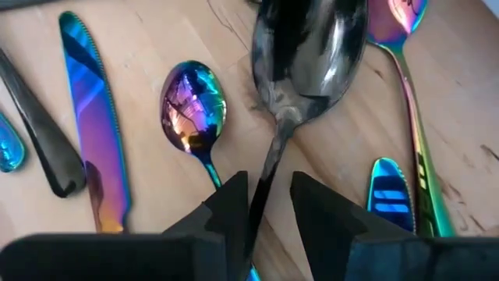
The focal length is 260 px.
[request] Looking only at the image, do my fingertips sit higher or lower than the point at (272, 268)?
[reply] Higher.
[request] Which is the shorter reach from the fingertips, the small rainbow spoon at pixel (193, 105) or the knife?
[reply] small rainbow spoon
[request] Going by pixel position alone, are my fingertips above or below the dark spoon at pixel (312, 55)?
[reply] Below.
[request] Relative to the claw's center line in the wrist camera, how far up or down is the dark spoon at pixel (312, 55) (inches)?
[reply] 2.0 up
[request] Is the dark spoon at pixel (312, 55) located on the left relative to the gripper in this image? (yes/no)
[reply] No.
